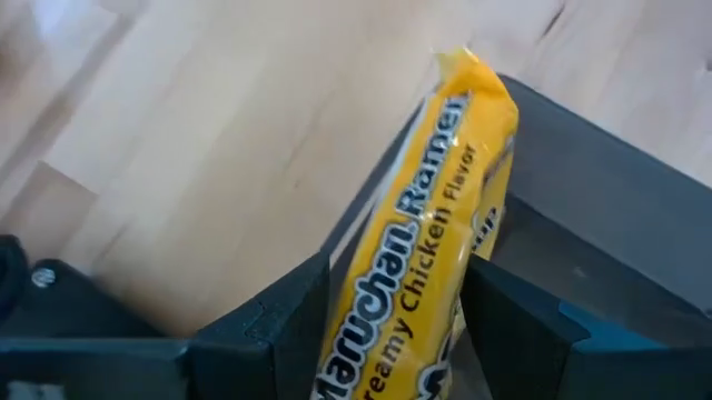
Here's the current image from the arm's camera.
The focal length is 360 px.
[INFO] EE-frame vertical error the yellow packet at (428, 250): up 15 millimetres
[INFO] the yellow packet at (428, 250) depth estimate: 87 millimetres
